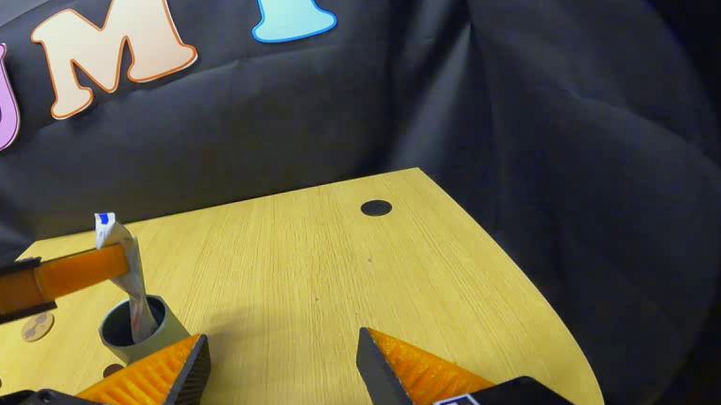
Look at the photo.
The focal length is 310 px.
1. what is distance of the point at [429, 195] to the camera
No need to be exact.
0.57 meters.
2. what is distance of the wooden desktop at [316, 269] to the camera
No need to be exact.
0.40 meters.
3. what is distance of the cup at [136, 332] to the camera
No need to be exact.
0.19 meters.
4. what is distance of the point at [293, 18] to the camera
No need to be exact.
0.49 meters.
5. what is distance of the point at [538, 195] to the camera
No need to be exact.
0.69 meters.
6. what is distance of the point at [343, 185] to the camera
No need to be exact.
0.65 meters.
